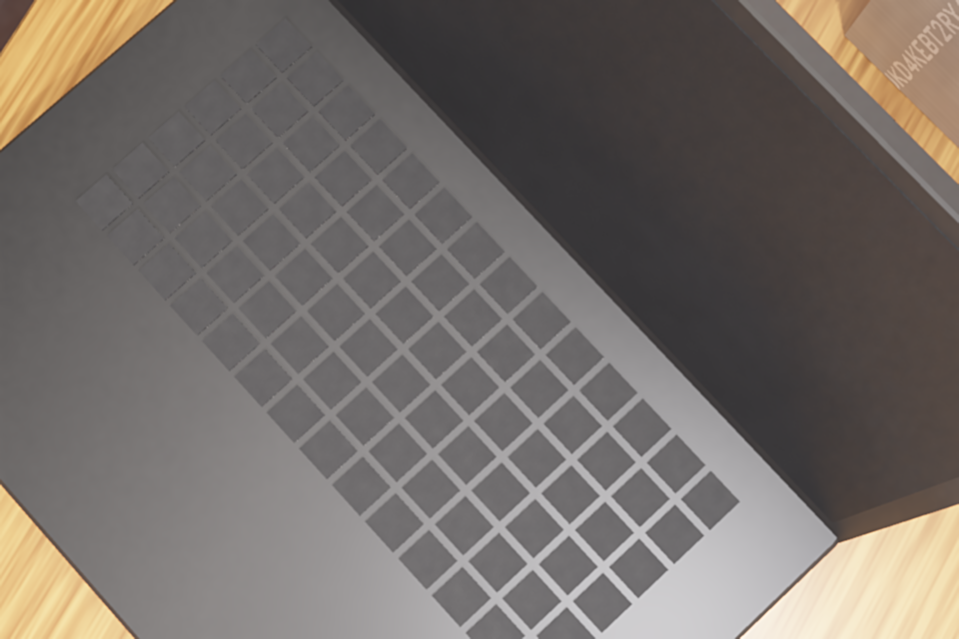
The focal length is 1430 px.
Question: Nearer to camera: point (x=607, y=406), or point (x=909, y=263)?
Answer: point (x=909, y=263)

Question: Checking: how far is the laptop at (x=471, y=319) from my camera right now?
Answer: 55.8 cm

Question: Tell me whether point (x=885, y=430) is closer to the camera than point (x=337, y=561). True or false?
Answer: true

